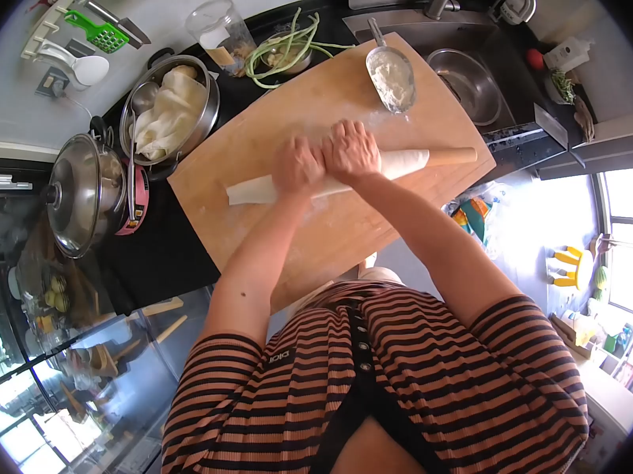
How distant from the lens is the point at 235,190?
1.425ft

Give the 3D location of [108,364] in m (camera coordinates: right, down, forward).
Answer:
(-0.820, 0.506, 0.600)

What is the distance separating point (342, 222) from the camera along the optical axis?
0.47m

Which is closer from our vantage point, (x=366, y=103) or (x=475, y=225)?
(x=366, y=103)

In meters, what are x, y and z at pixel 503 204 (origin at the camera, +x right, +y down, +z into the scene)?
(1.069, -0.184, 1.087)

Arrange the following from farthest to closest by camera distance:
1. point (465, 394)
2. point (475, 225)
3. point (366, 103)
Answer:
point (475, 225) → point (366, 103) → point (465, 394)

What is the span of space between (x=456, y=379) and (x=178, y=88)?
2.157 ft

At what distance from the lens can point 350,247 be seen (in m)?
0.47

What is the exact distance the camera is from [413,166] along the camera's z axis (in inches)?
16.07

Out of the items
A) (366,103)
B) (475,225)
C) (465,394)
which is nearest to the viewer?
(465,394)

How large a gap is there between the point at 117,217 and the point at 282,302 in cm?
41.1

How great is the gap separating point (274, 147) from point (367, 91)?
0.751ft

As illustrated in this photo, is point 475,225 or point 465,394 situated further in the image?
point 475,225

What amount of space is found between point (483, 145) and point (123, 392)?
7.152ft

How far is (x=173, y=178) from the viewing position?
1.570ft

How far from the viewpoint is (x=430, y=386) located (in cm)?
14.3

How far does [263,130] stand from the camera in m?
0.45

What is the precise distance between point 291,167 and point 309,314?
0.760 ft

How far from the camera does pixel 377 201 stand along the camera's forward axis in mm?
354

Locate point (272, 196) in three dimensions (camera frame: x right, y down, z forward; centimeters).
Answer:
(-7.8, -7.1, 42.2)

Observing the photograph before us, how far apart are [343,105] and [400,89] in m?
0.12

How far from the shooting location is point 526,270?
1.12 metres

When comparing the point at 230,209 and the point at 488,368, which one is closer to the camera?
the point at 488,368
